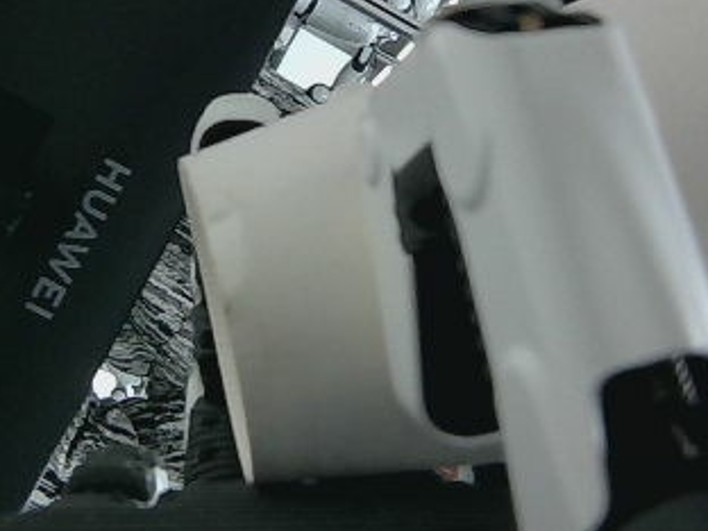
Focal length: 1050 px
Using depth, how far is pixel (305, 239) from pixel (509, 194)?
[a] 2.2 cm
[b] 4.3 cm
b
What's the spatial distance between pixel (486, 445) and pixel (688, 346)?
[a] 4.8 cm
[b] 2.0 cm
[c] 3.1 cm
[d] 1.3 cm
a
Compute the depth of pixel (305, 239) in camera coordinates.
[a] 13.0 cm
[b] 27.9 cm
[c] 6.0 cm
a
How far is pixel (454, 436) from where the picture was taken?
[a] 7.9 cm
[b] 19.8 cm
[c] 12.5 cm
c
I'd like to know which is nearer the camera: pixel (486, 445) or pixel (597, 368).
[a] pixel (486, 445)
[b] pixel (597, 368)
b
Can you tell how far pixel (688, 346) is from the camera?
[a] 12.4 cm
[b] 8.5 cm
b
